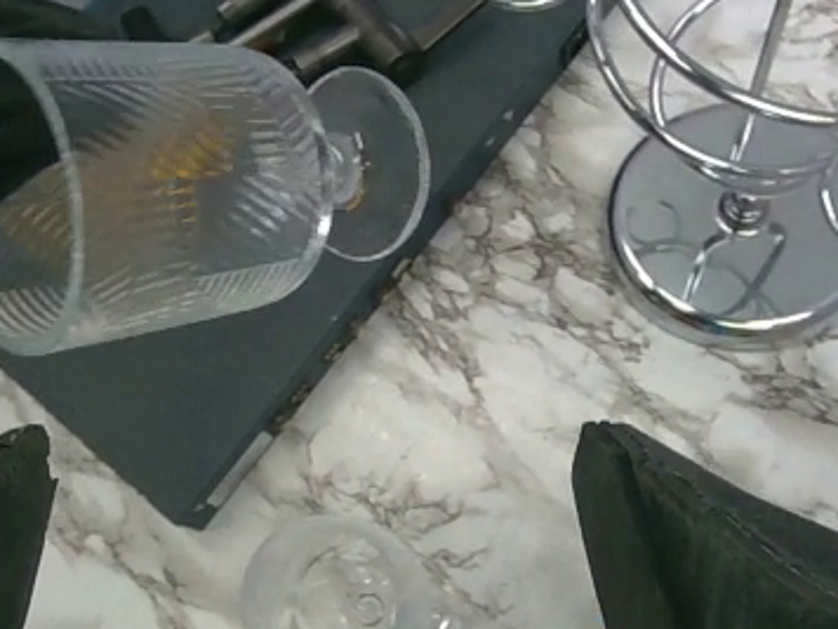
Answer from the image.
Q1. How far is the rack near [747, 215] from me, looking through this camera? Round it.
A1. 20 in

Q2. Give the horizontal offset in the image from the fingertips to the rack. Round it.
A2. right 9 in

